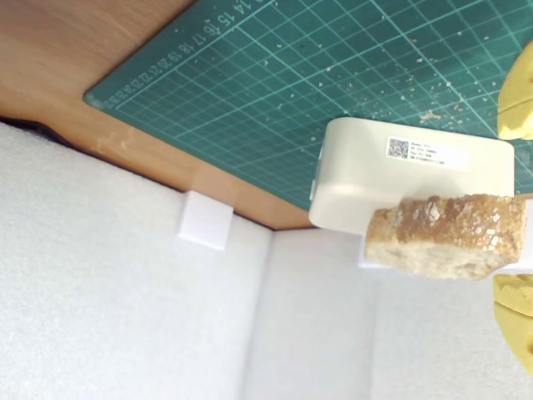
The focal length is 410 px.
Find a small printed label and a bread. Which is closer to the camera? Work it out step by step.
Small printed label: at (424, 153), depth ≈ 30.8 cm
Bread: at (441, 238), depth ≈ 24.8 cm
Depths: 24.8 < 30.8
Answer: bread
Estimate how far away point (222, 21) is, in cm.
24.8
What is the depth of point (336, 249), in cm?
58.8
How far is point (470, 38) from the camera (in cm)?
22.2
